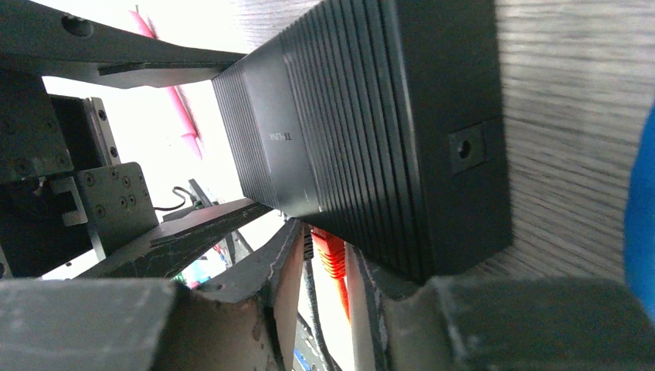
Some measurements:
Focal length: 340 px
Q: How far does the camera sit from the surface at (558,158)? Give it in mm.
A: 69 millimeters
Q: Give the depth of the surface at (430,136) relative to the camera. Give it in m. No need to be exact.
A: 0.07 meters
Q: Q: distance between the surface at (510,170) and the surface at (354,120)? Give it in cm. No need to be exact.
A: 4 centimeters
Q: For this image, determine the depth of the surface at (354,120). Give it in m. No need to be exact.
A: 0.08 meters
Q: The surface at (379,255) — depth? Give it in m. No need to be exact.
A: 0.09 meters
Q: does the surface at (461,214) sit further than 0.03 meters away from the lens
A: Yes
